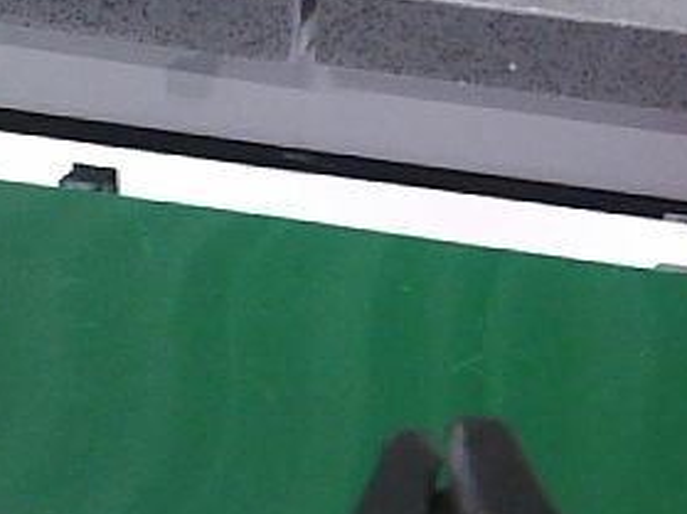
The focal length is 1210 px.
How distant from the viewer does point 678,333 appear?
347 millimetres

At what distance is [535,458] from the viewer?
296mm

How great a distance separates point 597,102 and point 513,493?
0.45 metres

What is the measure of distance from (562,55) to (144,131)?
0.684 feet

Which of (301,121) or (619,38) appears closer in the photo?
(619,38)

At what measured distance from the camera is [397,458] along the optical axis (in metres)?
0.11

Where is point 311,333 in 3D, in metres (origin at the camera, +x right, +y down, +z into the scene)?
(-0.009, 0.021, 0.338)

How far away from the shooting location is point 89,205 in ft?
1.29

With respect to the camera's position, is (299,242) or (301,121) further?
(301,121)

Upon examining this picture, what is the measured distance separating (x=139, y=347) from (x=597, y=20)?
0.27 meters

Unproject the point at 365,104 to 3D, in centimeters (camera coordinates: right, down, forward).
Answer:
(1.0, -7.1, 56.0)

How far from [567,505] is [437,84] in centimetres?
29.5

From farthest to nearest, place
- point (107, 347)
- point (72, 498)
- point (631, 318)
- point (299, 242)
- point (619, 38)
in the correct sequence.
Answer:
point (619, 38) → point (299, 242) → point (631, 318) → point (107, 347) → point (72, 498)

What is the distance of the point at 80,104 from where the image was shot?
59.3cm

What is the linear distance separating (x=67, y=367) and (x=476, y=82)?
0.889 ft

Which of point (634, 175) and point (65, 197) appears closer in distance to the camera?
point (65, 197)

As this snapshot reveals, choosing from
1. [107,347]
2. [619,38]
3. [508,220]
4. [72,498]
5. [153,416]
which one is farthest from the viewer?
[508,220]

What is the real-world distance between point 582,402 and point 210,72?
1.000ft

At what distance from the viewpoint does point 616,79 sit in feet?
1.70

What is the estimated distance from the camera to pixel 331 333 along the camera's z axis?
0.34 m

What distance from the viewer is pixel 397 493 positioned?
9.9 cm

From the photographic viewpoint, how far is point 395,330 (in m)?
0.34

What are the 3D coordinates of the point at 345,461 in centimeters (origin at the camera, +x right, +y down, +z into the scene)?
(0.1, 4.8, 29.2)
